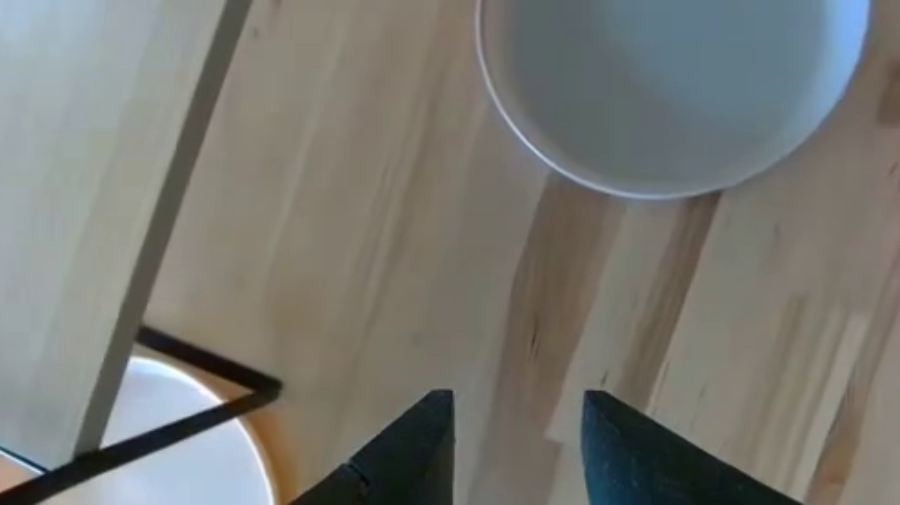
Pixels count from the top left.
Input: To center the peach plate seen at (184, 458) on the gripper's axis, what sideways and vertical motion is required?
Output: 0.181 m to the left and 0.142 m down
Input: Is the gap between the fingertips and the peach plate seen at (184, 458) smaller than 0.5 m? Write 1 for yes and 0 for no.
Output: 1
